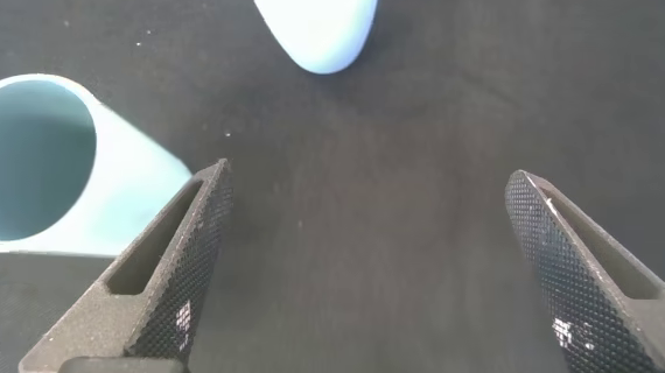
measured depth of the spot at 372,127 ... 24.9 centimetres.
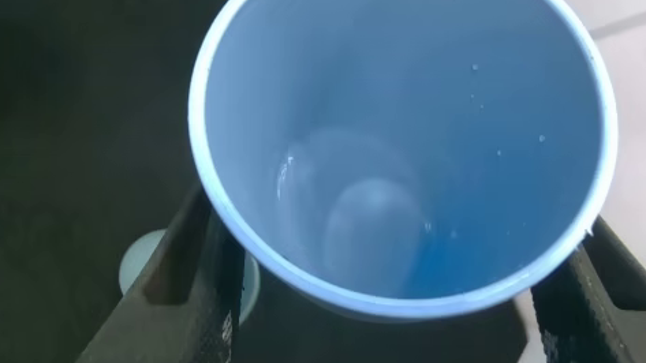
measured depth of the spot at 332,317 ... 44.5 centimetres.
